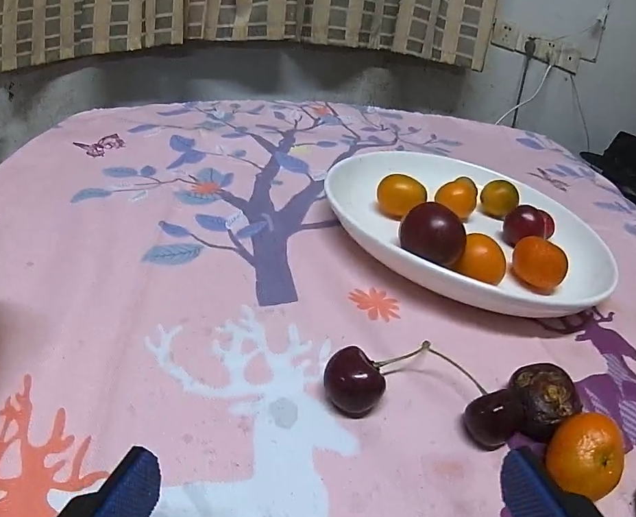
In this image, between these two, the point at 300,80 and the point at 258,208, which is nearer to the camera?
the point at 258,208

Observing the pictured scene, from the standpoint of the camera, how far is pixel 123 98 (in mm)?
983

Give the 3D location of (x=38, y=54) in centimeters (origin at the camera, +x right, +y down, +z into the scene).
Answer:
(-70.0, -55.8, 81.0)

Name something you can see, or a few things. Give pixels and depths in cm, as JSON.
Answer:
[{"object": "white plate", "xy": [473, 295], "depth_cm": 22.9}]

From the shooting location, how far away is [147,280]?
248mm

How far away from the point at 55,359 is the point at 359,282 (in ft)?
0.614

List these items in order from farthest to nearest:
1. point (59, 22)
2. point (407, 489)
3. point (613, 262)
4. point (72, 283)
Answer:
point (59, 22), point (613, 262), point (72, 283), point (407, 489)

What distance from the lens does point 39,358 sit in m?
0.184

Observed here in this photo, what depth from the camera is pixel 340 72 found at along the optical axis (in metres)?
1.049

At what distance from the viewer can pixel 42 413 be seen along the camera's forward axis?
0.157 m

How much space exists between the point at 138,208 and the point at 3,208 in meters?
0.146

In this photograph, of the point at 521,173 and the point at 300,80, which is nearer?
the point at 521,173

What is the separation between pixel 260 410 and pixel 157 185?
259 mm

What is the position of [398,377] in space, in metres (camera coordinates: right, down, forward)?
(0.040, 0.059, 0.202)

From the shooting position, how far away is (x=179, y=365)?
0.641ft

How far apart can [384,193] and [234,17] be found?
0.781m

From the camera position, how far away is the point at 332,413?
0.594ft

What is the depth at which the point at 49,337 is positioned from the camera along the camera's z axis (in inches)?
7.78
